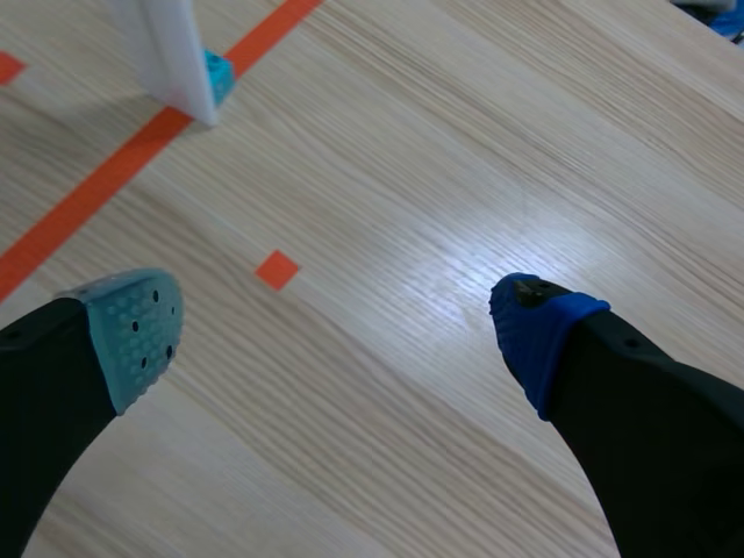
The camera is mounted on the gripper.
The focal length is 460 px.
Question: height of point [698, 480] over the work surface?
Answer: 211 mm

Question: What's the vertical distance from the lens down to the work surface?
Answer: 272 mm

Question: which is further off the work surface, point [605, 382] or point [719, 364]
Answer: point [605, 382]

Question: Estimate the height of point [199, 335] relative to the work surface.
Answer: 0 mm

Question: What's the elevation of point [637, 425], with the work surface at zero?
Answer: 201 mm

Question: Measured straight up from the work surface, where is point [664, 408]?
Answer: 208 mm

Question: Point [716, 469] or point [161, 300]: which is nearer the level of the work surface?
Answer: point [161, 300]

